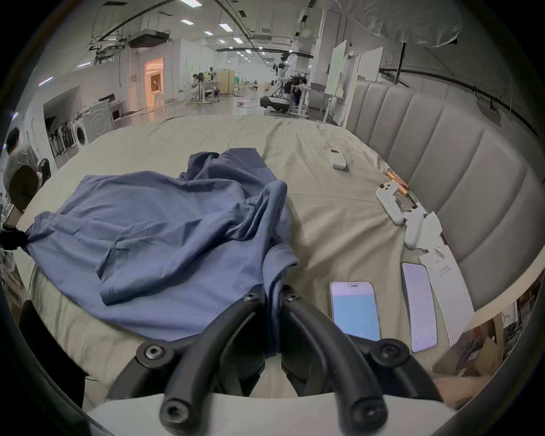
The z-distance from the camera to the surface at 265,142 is 49 centimetres.
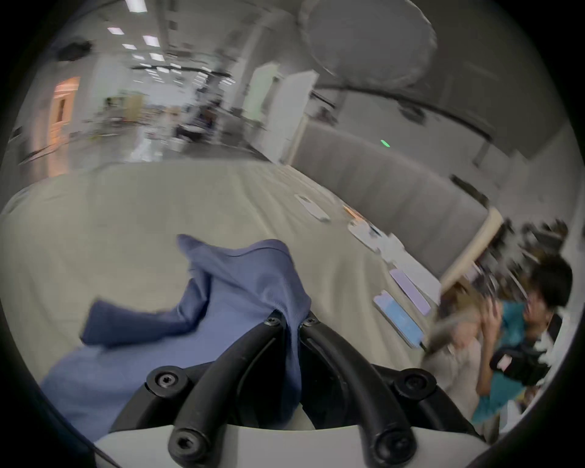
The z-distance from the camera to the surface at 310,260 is 40 centimetres.
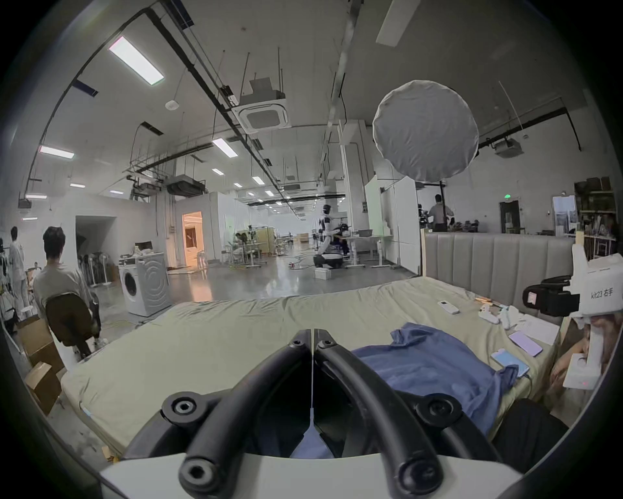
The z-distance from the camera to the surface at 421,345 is 50 centimetres.
